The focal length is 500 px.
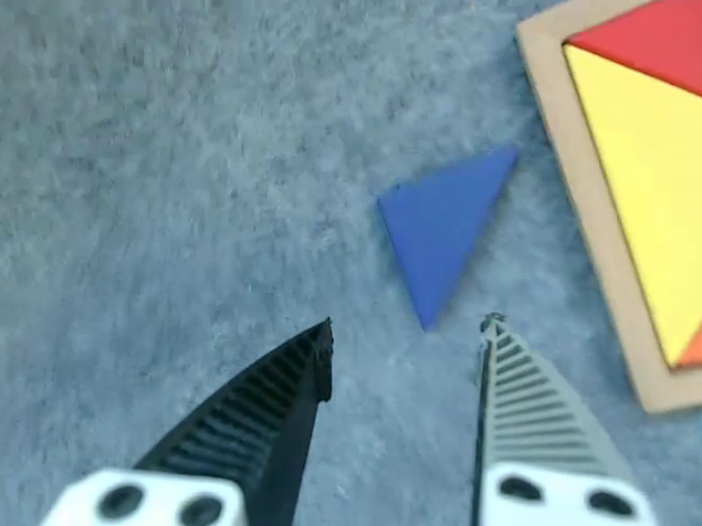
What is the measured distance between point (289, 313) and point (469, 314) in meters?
0.065

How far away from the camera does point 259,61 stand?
172mm

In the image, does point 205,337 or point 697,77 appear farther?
point 205,337

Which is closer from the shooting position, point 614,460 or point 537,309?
point 614,460

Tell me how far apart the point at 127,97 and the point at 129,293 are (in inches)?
2.97

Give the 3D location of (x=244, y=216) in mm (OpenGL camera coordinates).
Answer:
(-39, 17, -182)

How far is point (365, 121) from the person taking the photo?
0.544 feet

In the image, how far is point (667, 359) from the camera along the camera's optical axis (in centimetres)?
14.7

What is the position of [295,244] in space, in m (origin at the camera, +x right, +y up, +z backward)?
(-0.020, 0.007, -0.179)

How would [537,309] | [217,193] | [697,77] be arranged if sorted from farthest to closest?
[217,193] → [537,309] → [697,77]

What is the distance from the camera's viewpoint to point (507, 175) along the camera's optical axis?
6.20 inches

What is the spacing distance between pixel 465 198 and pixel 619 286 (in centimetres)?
5.2

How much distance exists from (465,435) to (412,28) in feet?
0.458

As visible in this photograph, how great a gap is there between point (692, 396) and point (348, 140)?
0.132m

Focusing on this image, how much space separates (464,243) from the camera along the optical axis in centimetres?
16.0

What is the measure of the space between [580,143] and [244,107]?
0.360 ft

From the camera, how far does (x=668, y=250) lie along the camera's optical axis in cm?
14.1

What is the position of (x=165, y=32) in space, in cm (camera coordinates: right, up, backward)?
(-6.6, 8.2, -17.9)

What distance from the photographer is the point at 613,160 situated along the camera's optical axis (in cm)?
14.1

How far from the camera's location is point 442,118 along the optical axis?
0.160 m

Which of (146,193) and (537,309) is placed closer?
(537,309)

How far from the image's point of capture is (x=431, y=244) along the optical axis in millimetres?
162

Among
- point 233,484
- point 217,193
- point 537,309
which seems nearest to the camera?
point 233,484
